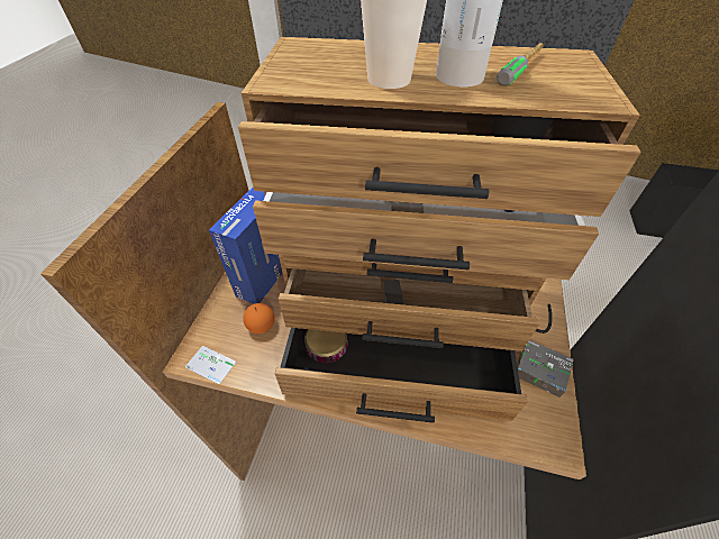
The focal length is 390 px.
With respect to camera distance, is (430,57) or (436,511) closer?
(430,57)

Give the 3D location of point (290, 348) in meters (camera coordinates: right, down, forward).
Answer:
(-0.128, 0.146, 0.712)

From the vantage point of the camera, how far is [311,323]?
2.247 feet

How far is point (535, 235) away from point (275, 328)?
56.0cm

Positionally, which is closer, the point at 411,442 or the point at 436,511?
the point at 436,511

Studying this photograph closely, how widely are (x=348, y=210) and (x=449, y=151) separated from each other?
0.459 ft

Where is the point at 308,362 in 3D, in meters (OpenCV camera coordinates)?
(-0.101, 0.184, 0.765)

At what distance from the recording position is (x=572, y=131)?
52.8 cm

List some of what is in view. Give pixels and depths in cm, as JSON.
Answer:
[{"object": "box", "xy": [545, 368], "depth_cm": 73.5}, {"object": "can", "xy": [325, 345], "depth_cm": 75.0}, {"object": "card", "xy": [210, 364], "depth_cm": 77.2}]

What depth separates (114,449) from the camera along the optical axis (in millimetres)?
1514

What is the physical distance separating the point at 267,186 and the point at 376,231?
0.484 ft

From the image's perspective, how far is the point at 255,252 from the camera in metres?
0.787

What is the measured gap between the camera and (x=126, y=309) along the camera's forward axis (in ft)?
2.272

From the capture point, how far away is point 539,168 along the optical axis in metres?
0.417

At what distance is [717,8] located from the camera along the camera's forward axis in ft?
6.447

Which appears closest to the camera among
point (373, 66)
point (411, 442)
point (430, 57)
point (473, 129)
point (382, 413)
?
point (373, 66)

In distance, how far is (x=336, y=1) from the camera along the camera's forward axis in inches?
37.59

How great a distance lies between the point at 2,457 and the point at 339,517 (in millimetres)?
1329
